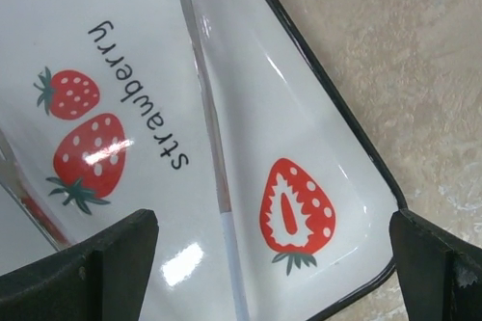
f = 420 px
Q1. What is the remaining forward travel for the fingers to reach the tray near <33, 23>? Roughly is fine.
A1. 16 centimeters

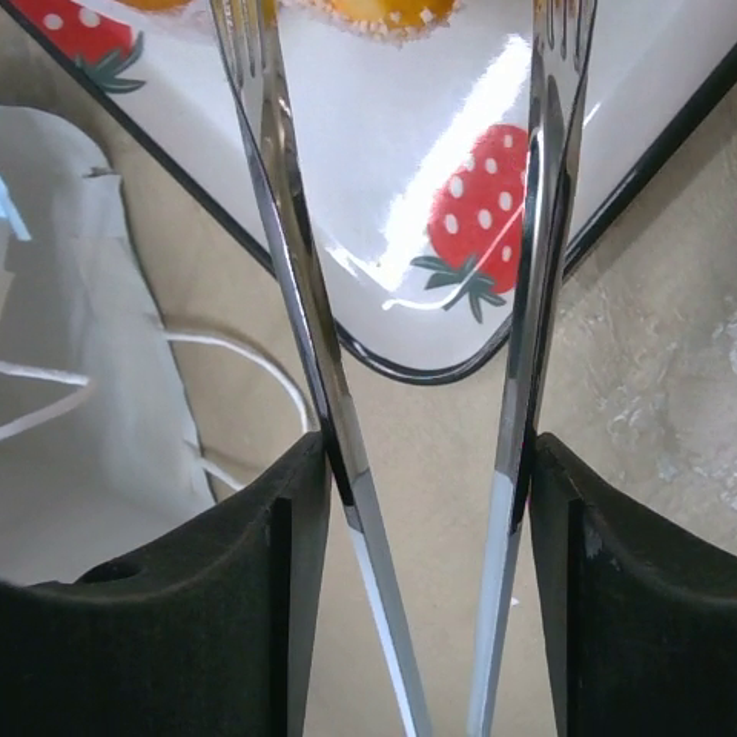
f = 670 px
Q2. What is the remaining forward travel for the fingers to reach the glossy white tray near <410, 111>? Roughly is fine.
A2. 11 centimeters

